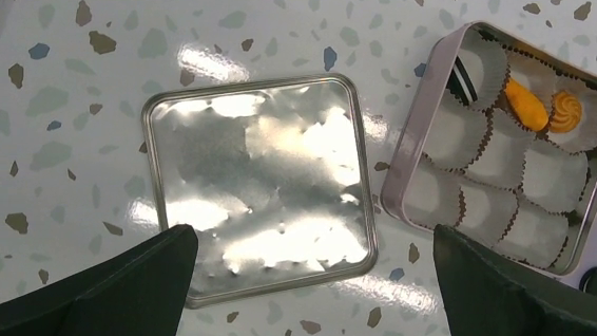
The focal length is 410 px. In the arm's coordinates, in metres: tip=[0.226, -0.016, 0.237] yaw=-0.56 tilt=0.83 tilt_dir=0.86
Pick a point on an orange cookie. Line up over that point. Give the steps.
Orange cookie: pixel (566, 116)
Where the gripper would land: (282, 187)
Error right in the image ≈ 0.276 m
Error up in the image ≈ 0.069 m
Image right, in the arm's axes = (cos(yaw), sin(yaw)) = (cos(-0.56), sin(-0.56)) = (0.847, -0.531)
Image up, in the arm's axes = (-sin(yaw), cos(yaw)) = (0.531, 0.847)
Move = error right × image right + error up × image up = 0.276 × (0.847, -0.531) + 0.069 × (0.531, 0.847) = (0.270, -0.088) m
Goal = tip + move = (0.226, -0.016) + (0.270, -0.088) = (0.496, -0.104) m
Distance to move = √(0.270² + (-0.088)²) = 0.284 m
Already lined up (within 0.02 m)? 0.284 ≥ 0.02, so no
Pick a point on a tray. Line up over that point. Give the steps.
Tray: pixel (260, 162)
Where the gripper would land: (282, 187)
Error right in the image ≈ -0.019 m
Error up in the image ≈ 0.023 m
Image right, in the arm's axes = (cos(yaw), sin(yaw)) = (cos(-0.56), sin(-0.56)) = (0.847, -0.531)
Image up, in the arm's axes = (-sin(yaw), cos(yaw)) = (0.531, 0.847)
Move = error right × image right + error up × image up = -0.019 × (0.847, -0.531) + 0.023 × (0.531, 0.847) = (-0.004, 0.030) m
Goal = tip + move = (0.226, -0.016) + (-0.004, 0.030) = (0.222, 0.014) m
Distance to move = √((-0.004)² + 0.030²) = 0.030 m
Already lined up (within 0.02 m)? 0.030 ≥ 0.02, so no
